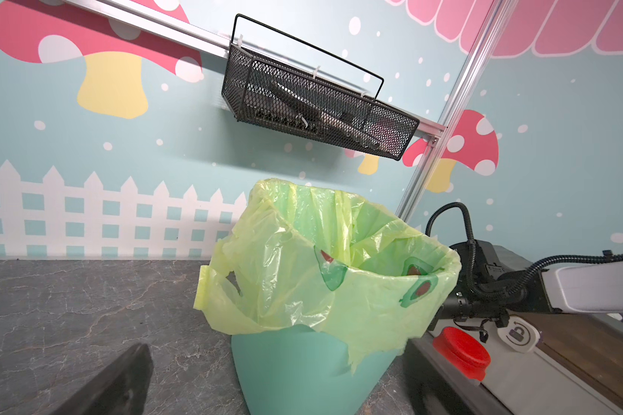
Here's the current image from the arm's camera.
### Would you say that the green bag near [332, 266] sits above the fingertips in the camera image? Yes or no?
Yes.

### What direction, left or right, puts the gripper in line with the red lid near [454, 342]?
Right.

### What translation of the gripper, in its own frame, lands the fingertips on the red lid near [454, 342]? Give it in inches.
Right 10.7 inches, down 9.5 inches, forward 7.6 inches.

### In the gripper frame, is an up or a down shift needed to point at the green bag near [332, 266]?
Down.

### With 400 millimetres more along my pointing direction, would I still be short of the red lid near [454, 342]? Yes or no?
No.

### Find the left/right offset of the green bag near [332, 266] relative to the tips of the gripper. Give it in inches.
Right 1.8 inches.

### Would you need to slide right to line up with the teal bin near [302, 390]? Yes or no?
Yes.

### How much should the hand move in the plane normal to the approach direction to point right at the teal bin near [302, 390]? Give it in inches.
Right 1.1 inches, down 7.1 inches.

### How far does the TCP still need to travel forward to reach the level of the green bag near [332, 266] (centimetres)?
Approximately 9.5 centimetres.

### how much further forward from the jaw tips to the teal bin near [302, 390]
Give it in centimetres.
Approximately 9.3 centimetres.

